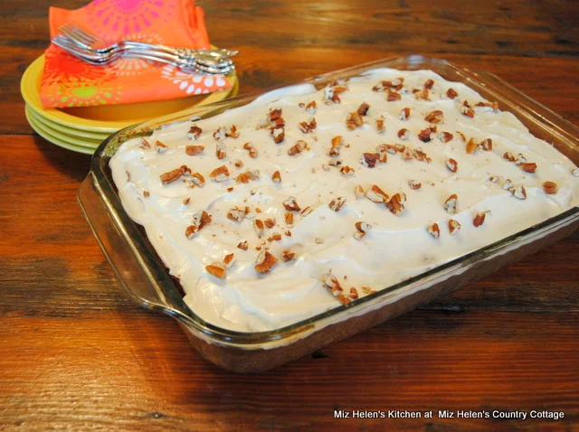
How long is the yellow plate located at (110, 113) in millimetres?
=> 187mm.
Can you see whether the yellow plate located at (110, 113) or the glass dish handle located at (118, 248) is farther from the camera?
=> The yellow plate.
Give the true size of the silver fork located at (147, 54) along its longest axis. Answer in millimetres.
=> 168mm.
